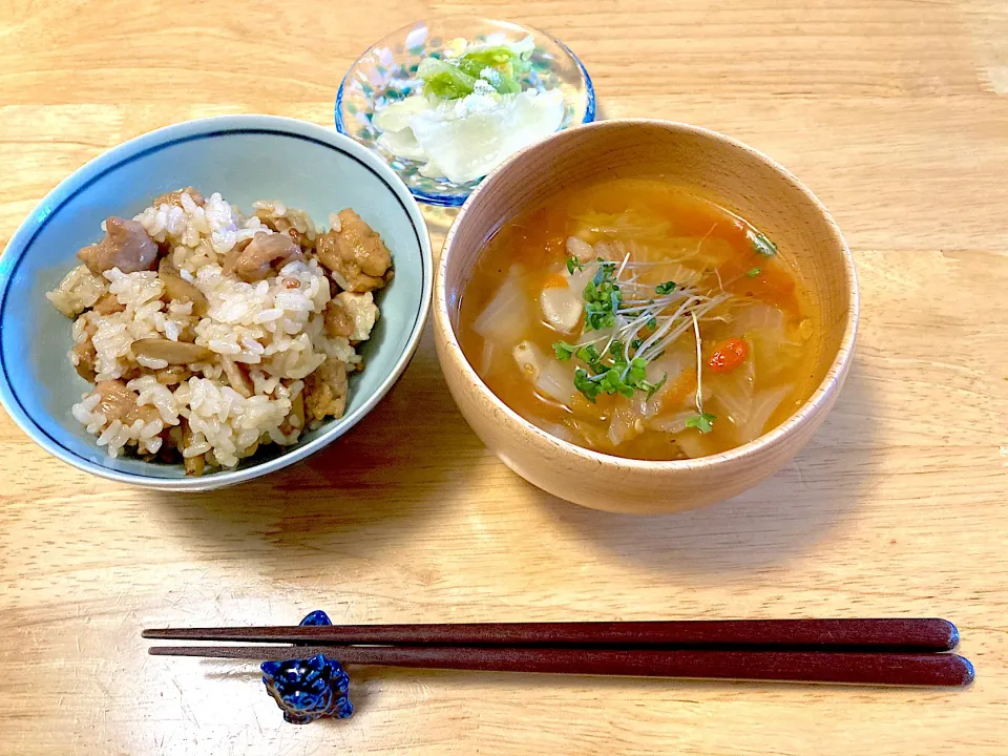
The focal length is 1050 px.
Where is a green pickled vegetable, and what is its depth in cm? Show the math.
Pixel: (476, 69)
Endpoints: (423, 81), (528, 62)
Apparent size = √((528 - 423)² + (81 - 62)²) = 107 px
Actual size ≈ 4.0 cm
Distance = focal length × actual size / apparent size = 1050 × 4.0 / 107 = 39.3 cm
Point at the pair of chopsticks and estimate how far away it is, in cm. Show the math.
Pixel: (622, 650)
Endpoints: (149, 637), (968, 663)
Apparent size = √((968 - 149)² + (663 - 637)²) = 819 px
Actual size ≈ 21.9 cm
Distance = focal length × actual size / apparent size = 1050 × 21.9 / 819 = 28.1 cm
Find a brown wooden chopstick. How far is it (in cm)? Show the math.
Pixel: (628, 665)
Endpoints: (155, 646), (968, 671)
Apparent size = √((968 - 155)² + (671 - 646)²) = 813 px
Actual size ≈ 21.5 cm
Distance = focal length × actual size / apparent size = 1050 × 21.5 / 813 = 27.8 cm
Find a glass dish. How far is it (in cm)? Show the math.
Pixel: (402, 81)
Endpoints: (337, 108), (581, 62)
Apparent size = √((581 - 337)² + (108 - 62)²) = 248 px
Actual size ≈ 9.6 cm
Distance = focal length × actual size / apparent size = 1050 × 9.6 / 248 = 40.6 cm
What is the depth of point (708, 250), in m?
0.321
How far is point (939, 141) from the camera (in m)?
0.395
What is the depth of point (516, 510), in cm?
31.4
